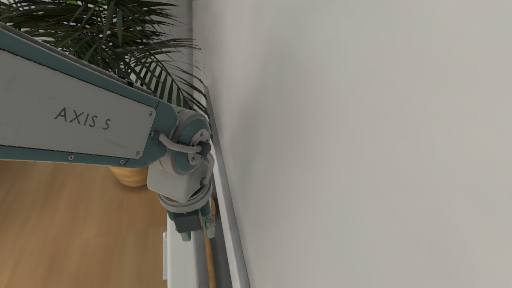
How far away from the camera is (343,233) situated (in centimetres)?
16.3

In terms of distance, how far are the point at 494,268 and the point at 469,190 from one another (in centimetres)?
2.4

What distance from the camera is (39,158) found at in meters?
0.158

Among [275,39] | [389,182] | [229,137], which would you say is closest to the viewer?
[389,182]

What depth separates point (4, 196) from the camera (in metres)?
1.232

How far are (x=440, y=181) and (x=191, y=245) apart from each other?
50.8 centimetres

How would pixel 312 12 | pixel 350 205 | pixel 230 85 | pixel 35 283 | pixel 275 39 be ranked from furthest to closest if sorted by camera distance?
pixel 35 283 > pixel 230 85 > pixel 275 39 > pixel 312 12 > pixel 350 205

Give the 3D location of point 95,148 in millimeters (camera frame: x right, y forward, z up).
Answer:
(-110, 188, -3)

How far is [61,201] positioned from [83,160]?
133.8 centimetres

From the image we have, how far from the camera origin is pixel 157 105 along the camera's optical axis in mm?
234

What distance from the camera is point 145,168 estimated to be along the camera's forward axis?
49.53 inches

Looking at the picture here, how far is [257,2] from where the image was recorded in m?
0.302

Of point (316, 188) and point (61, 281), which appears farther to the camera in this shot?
point (61, 281)

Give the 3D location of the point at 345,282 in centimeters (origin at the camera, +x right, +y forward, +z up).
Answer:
(5.3, 16.4, -8.2)

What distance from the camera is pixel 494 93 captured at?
0.267ft

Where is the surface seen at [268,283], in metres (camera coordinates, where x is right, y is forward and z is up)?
(0.015, 0.322, -0.163)

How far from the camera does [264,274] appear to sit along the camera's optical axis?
0.336m

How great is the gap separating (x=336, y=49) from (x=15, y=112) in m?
0.173

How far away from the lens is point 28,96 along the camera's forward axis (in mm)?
142

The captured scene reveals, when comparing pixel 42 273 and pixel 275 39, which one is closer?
pixel 275 39

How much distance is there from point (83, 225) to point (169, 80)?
80.7 centimetres

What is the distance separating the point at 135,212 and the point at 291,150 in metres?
1.221

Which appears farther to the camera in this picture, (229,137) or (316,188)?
(229,137)
